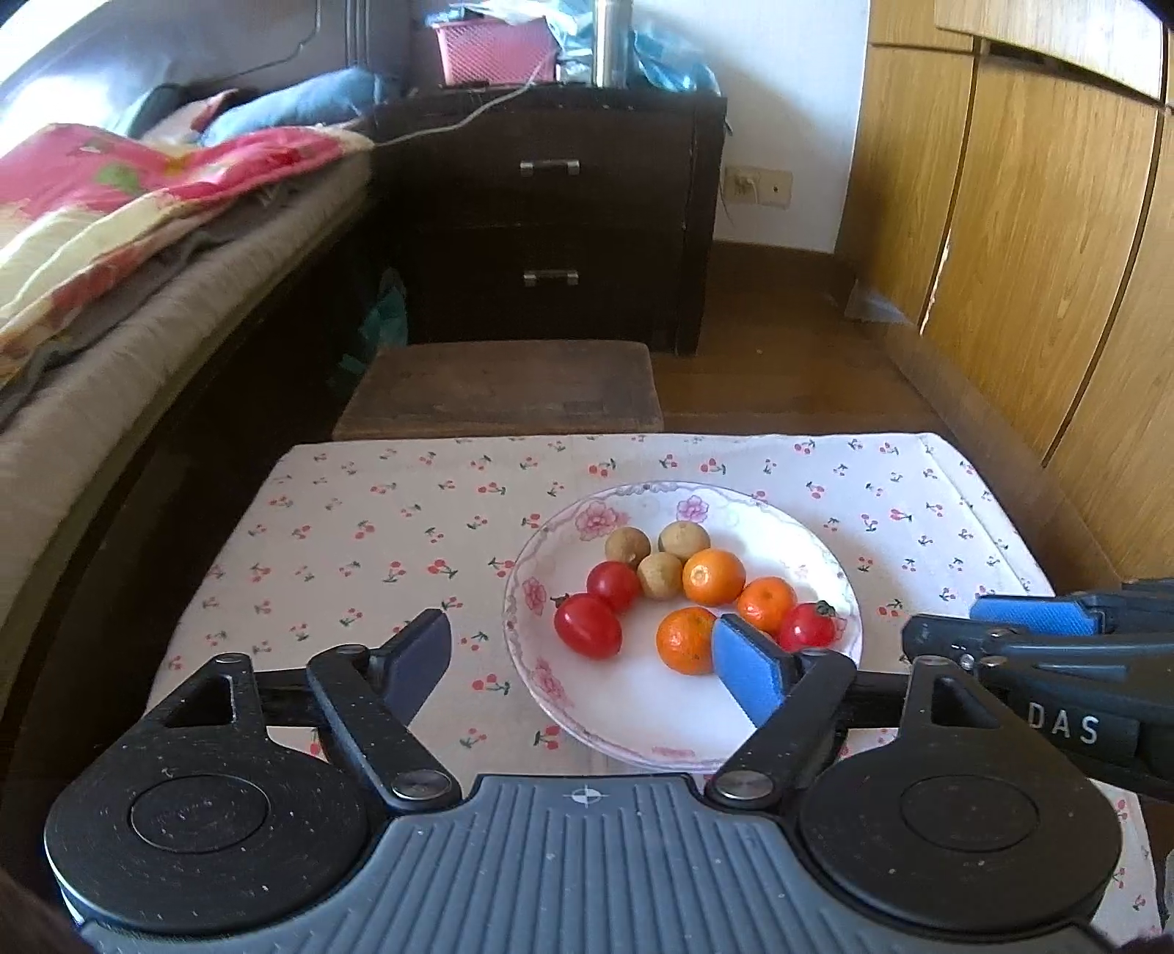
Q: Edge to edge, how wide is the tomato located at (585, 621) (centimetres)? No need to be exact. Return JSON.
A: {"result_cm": 4}
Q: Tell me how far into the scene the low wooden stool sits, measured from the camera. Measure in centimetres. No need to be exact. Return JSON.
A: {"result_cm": 47}
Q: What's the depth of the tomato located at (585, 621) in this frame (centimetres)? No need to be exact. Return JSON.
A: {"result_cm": 27}
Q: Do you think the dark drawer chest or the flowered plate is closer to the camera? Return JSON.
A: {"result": "flowered plate"}
